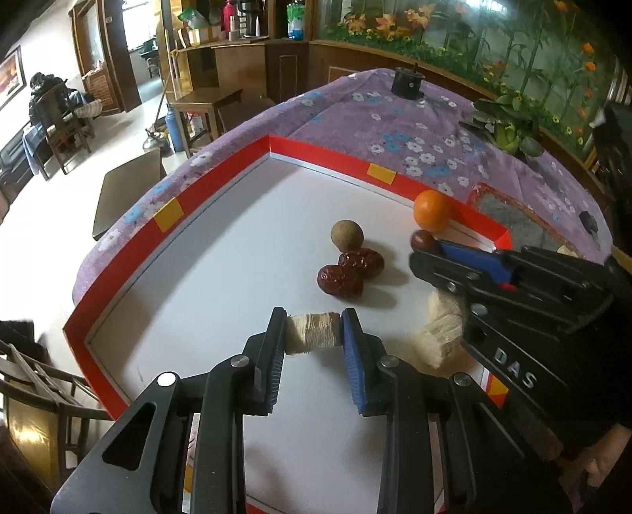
How far do you reckon the spot at (146, 262) is from the spot at (438, 293)?
A: 13 centimetres
B: 21 centimetres
B
Depth estimate for the spot at (438, 293), please.
A: 10 centimetres
B: 32 centimetres
C: 14 centimetres
D: 21 centimetres
C
hey which is further back, the spot at (239, 222) or the spot at (333, 419)
A: the spot at (239, 222)
B: the spot at (333, 419)
A
Identify the one closer to the camera: the spot at (286, 440) or the spot at (146, 262).
A: the spot at (286, 440)
B: the spot at (146, 262)
A
